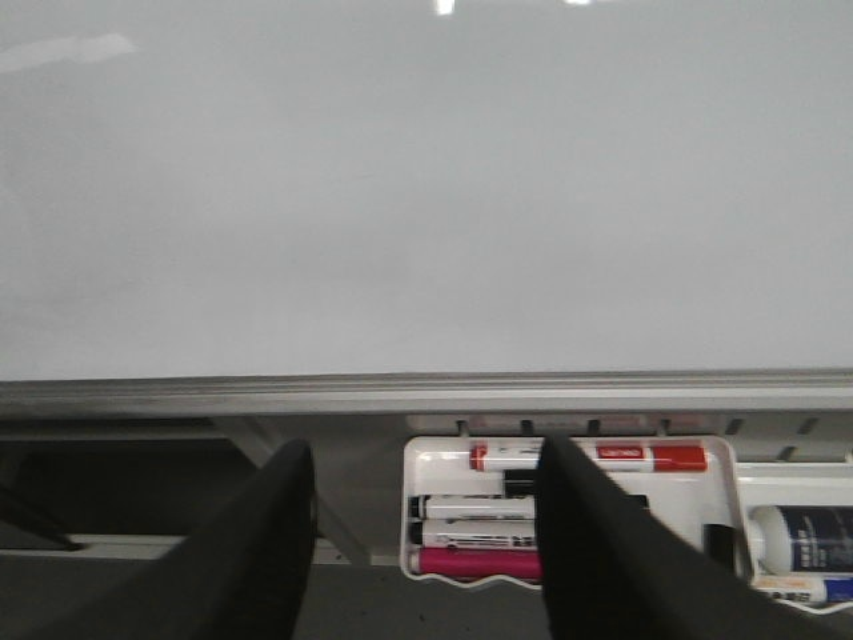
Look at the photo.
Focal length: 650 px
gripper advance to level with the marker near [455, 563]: 21.2 cm
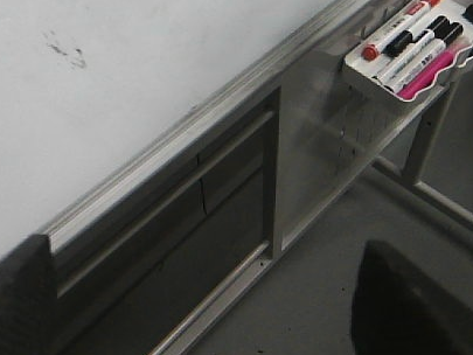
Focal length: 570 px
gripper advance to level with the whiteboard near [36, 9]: 22.9 cm
